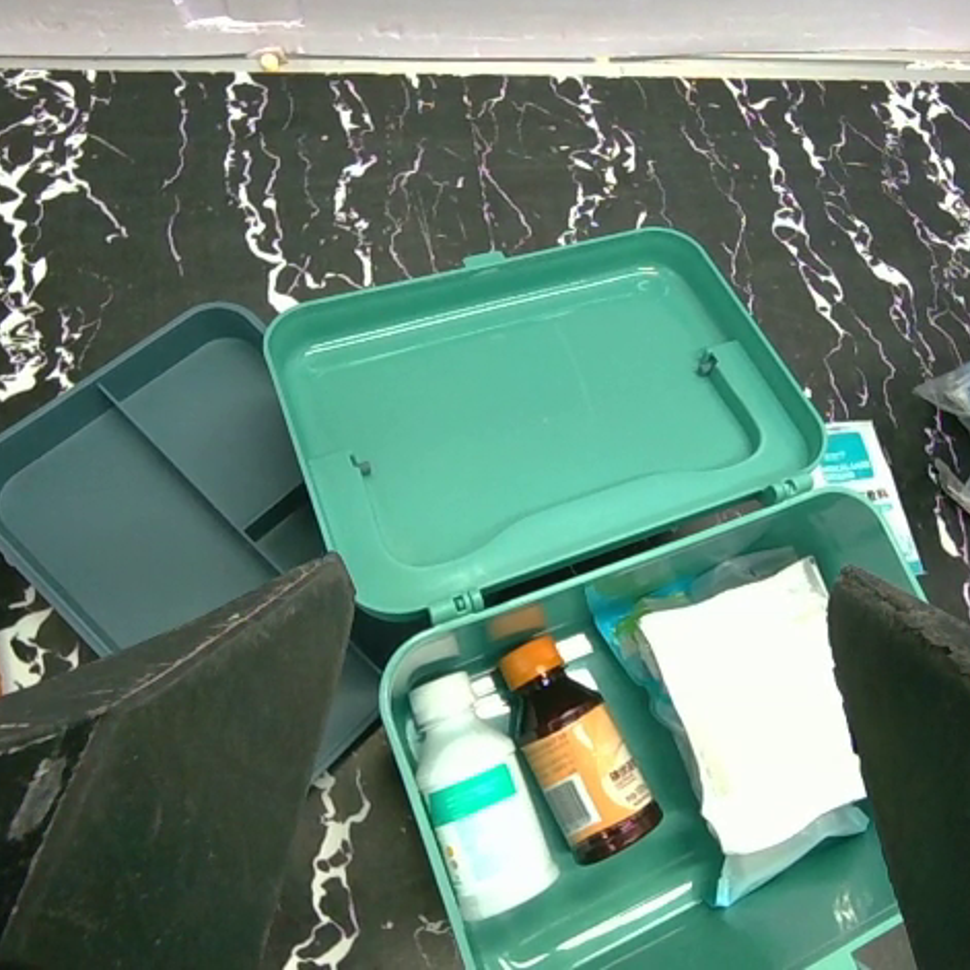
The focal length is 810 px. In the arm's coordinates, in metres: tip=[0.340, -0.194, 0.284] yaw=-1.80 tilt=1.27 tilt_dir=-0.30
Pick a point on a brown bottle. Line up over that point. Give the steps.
Brown bottle: at (590, 775)
Spot straight below the gripper: (470, 717)
Offset right in the picture: about 0.052 m
Offset up in the picture: about -0.024 m
Picture right, in the arm's axes = (cos(yaw), sin(yaw)) = (cos(-1.80), sin(-1.80)) = (-0.227, -0.974)
Picture up, in the arm's axes = (-sin(yaw), cos(yaw)) = (0.974, -0.227)
Move = offset right * picture right + offset up * picture up = 0.052 * (-0.227, -0.974) + (-0.024) * (0.974, -0.227) = (-0.035, -0.045) m
Target = tip + move = (0.340, -0.194) + (-0.035, -0.045) = (0.305, -0.239) m
Length of the move = sqrt((-0.035)^2 + (-0.045)^2) = 0.057 m
Already lined up (within 0.02 m)? 0.057 >= 0.02, so no
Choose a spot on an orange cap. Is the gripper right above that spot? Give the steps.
Orange cap: at (534, 660)
Spot straight below the gripper: (470, 717)
Offset right in the picture: about 0.027 m
Offset up in the picture: about 0.027 m
Picture right, in the arm's axes = (cos(yaw), sin(yaw)) = (cos(-1.80), sin(-1.80)) = (-0.227, -0.974)
Picture up, in the arm's axes = (-sin(yaw), cos(yaw)) = (0.974, -0.227)
Move = offset right * picture right + offset up * picture up = 0.027 * (-0.227, -0.974) + 0.027 * (0.974, -0.227) = (0.020, -0.032) m
Target = tip + move = (0.340, -0.194) + (0.020, -0.032) = (0.360, -0.226) m
Length of the move = sqrt(0.020^2 + (-0.032)^2) = 0.038 m
Lined up (within 0.02 m)? 0.038 >= 0.02, so no
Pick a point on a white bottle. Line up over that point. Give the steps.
White bottle: at (470, 779)
Spot straight below the gripper: (470, 717)
Offset right in the picture: about 0.000 m
Offset up in the picture: about -0.027 m
Picture right, in the arm's axes = (cos(yaw), sin(yaw)) = (cos(-1.80), sin(-1.80)) = (-0.227, -0.974)
Picture up, in the arm's axes = (-sin(yaw), cos(yaw)) = (0.974, -0.227)
Move = offset right * picture right + offset up * picture up = 0.000 * (-0.227, -0.974) + (-0.027) * (0.974, -0.227) = (-0.026, 0.006) m
Target = tip + move = (0.340, -0.194) + (-0.026, 0.006) = (0.314, -0.188) m
Length of the move = sqrt((-0.026)^2 + 0.006^2) = 0.027 m
Already lined up (within 0.02 m)? 0.027 >= 0.02, so no
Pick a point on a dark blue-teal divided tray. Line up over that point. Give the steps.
Dark blue-teal divided tray: at (145, 497)
Spot straight below the gripper: (470, 717)
Offset right in the picture: about -0.163 m
Offset up in the picture: about 0.102 m
Picture right, in the arm's axes = (cos(yaw), sin(yaw)) = (cos(-1.80), sin(-1.80)) = (-0.227, -0.974)
Picture up, in the arm's axes = (-sin(yaw), cos(yaw)) = (0.974, -0.227)
Move = offset right * picture right + offset up * picture up = -0.163 * (-0.227, -0.974) + 0.102 * (0.974, -0.227) = (0.136, 0.136) m
Target = tip + move = (0.340, -0.194) + (0.136, 0.136) = (0.476, -0.058) m
Length of the move = sqrt(0.136^2 + 0.136^2) = 0.192 m
Already lined up (within 0.02 m)? 0.192 >= 0.02, so no
